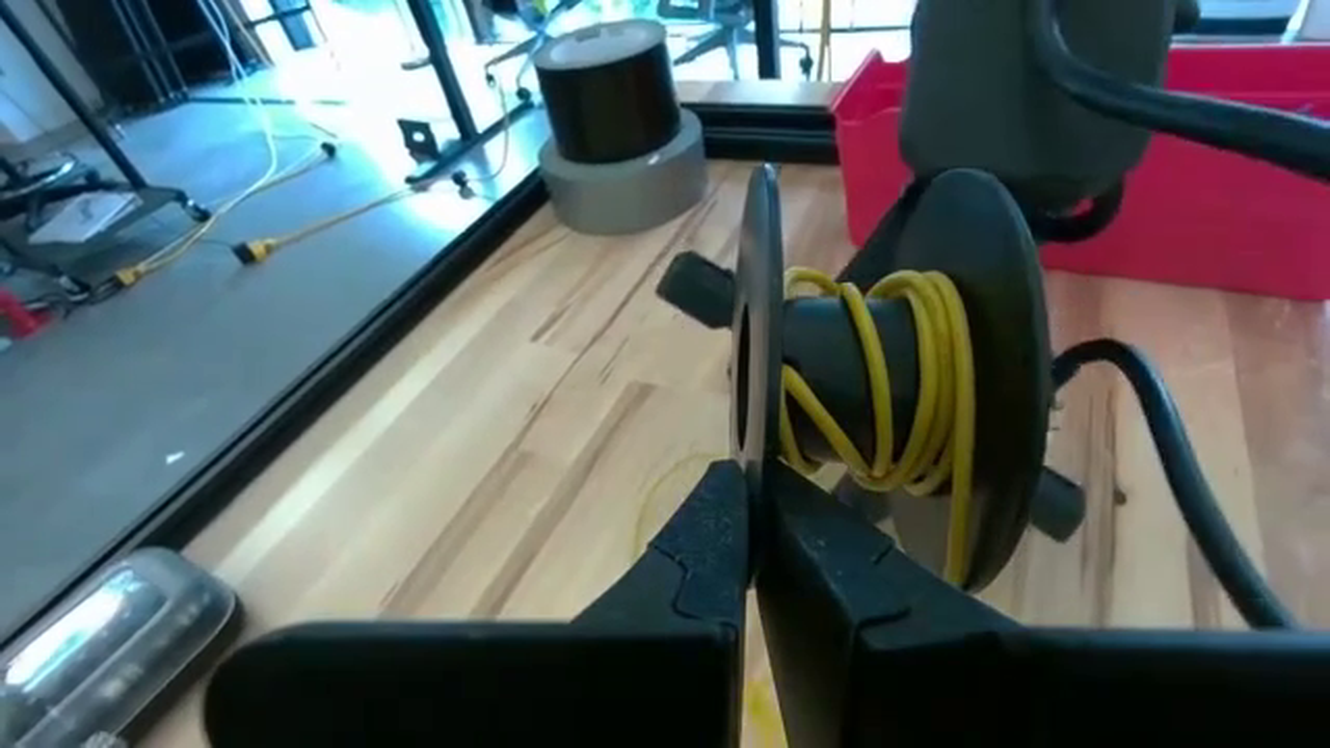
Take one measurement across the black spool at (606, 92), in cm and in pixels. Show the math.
Actual span ~ 9.5 cm
Edge pixels: (547, 105), (671, 80)
Span in the image = sqrt((671 - 547)**2 + (105 - 80)**2) = 126 px
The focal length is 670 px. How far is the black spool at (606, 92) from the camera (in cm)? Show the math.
Depth = focal length * actual span / span in the image = 670 * 9.5 / 126 = 50.5 cm
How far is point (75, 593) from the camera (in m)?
0.31
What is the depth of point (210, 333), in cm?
199.7
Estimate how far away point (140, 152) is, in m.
3.29
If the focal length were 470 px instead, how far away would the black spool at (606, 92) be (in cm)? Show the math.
Depth = focal length * actual span / span in the image = 470 * 9.5 / 126 = 35.4 cm
